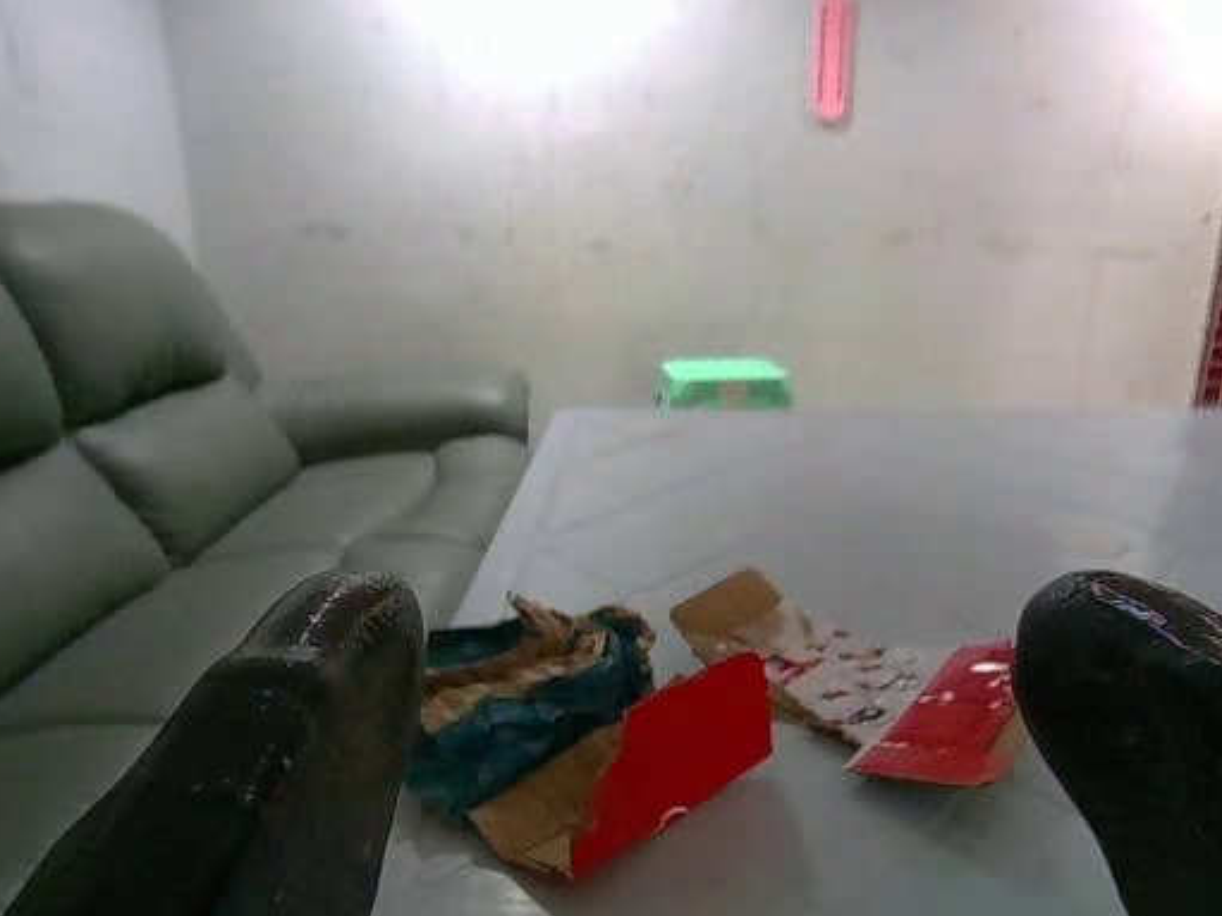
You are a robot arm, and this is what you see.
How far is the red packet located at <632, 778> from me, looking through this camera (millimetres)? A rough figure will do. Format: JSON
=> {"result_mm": 338}
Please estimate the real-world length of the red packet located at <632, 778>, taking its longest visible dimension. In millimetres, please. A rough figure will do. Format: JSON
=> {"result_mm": 114}
